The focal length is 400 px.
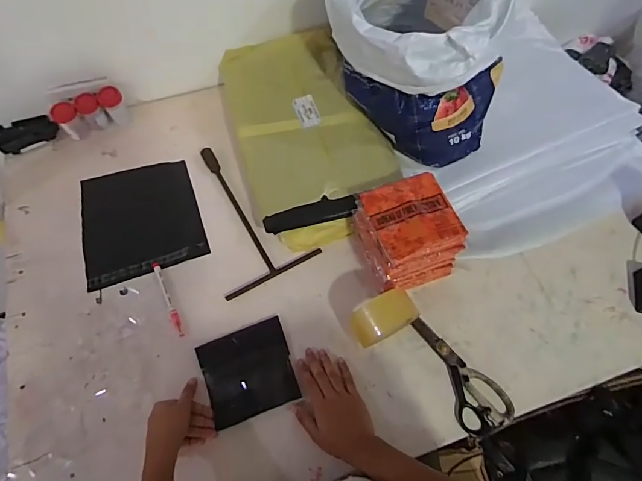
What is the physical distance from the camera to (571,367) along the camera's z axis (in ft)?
2.091

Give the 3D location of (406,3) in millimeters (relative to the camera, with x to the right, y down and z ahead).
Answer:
(178, -495, 839)

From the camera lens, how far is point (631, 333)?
2.159 ft

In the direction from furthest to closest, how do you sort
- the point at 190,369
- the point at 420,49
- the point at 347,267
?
the point at 347,267 > the point at 190,369 > the point at 420,49

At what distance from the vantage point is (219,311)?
66.4cm

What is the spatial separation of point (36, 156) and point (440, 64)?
77.3 centimetres

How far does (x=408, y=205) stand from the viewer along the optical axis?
62.8 cm

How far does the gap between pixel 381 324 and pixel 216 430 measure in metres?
0.284

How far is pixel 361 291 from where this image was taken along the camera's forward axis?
679 millimetres

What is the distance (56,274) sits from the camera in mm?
696

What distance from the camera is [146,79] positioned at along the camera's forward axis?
2.728 feet

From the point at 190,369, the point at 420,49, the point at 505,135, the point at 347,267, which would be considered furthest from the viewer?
the point at 505,135

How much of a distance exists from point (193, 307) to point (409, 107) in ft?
1.604

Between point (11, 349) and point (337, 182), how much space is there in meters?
0.592

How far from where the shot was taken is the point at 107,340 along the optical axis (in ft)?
2.103

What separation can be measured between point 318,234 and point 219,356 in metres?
0.261

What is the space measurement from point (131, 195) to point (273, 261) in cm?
31.2

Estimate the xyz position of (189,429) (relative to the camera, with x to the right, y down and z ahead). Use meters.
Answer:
(-0.185, 0.267, 0.566)

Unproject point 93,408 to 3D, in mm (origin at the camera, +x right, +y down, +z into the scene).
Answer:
(-340, 252, 601)

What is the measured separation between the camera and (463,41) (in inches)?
22.12

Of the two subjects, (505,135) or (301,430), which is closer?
(301,430)

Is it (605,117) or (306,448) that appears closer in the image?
(306,448)

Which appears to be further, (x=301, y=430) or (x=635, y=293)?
(x=635, y=293)
